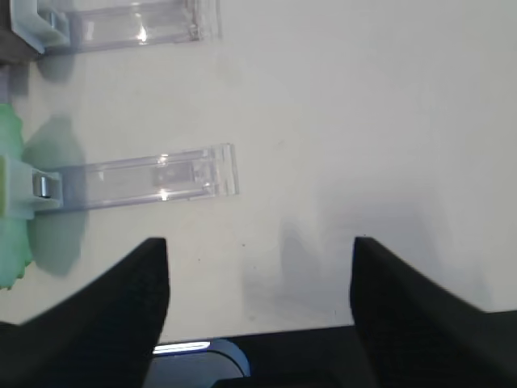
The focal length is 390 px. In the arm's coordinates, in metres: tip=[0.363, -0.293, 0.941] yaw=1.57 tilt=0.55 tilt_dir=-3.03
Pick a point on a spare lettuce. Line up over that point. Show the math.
Spare lettuce: pixel (11, 249)
Going straight down, the gripper lands at: (271, 253)
Error right in the picture ~ -0.162 m
Error up in the picture ~ 0.002 m
Picture right, in the arm's axes = (cos(yaw), sin(yaw)) = (cos(1.57), sin(1.57)) = (0.001, 1.000)
Picture up, in the arm's axes = (-sin(yaw), cos(yaw)) = (-1.000, 0.001)
Move = error right * picture right + error up * picture up = -0.162 * (0.001, 1.000) + 0.002 * (-1.000, 0.001) = (-0.002, -0.162) m
New position = tip + move = (0.363, -0.293) + (-0.002, -0.162) = (0.361, -0.455) m
Distance to move = sqrt((-0.002)**2 + (-0.162)**2) = 0.162 m
Lined up to begin with (within 0.02 m)? 0.162 >= 0.02, so no
